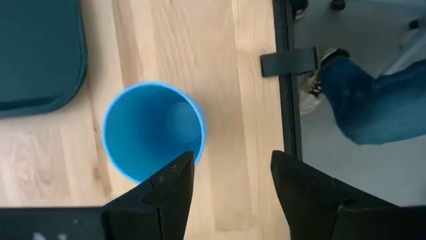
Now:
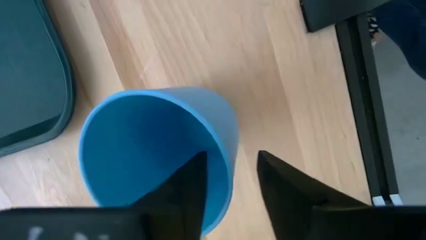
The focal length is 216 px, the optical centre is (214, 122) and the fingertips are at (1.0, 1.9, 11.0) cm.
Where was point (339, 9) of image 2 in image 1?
[282, 67]
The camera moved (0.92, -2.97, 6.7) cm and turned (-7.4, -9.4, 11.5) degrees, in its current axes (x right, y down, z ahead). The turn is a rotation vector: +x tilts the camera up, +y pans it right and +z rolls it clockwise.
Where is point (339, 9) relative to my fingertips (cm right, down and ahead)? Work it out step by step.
Match in image 1: (282, 67)
Lens distortion: small
With the camera's turn undone = (282, 67) rotated by (7.4, 9.4, -11.5) degrees = (311, 13)
Shift in x = 311 − 339 = -28 px
Pixels from centre = 311 − 214 = 97 px
Depth = (focal length × move right − pixels from centre × move ahead) ÷ shift = (216 × 0.92 − 97 × 6.7) ÷ (-28) = (198.72 − 649.9) ÷ (-28) = -451.18 ÷ (-28) = 16.1 cm
Right of the camera = (x − centre x) × depth ÷ focal length = (339 − 214) × 16.1 ÷ 216 = 9.3 cm
Down from the camera = (y − centre y) × depth ÷ focal length = (9 − 122) × 16.1 ÷ 216 = -8.4 cm
From the fingertips = (right, down, depth) − fingertips = (9.3, -8.4, 16.1) − (1.0, 1.9, 11.0) = (8.3, -10.3, 5.1) cm
Would the fingertips close on that exact spot? no
